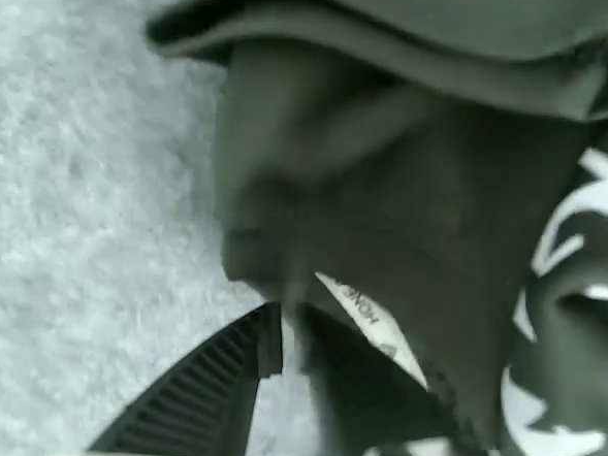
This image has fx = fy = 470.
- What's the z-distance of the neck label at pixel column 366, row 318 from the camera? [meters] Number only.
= 0.125
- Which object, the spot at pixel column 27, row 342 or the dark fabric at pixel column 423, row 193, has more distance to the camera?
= spot at pixel column 27, row 342
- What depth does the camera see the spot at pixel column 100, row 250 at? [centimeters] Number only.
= 13.2
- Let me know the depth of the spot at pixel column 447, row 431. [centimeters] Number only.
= 8.0
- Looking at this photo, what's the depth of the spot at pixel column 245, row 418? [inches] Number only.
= 4.1
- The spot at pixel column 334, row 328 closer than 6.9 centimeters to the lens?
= no
